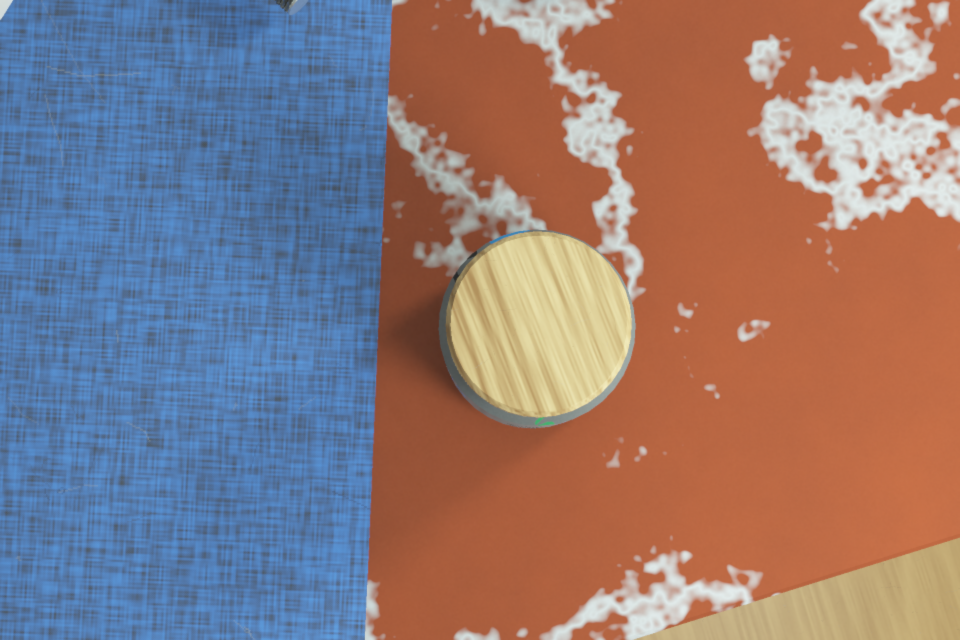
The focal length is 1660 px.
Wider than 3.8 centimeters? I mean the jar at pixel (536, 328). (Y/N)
Y
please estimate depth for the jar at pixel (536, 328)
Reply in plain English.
It's roughly 65.2 centimeters from the lens.
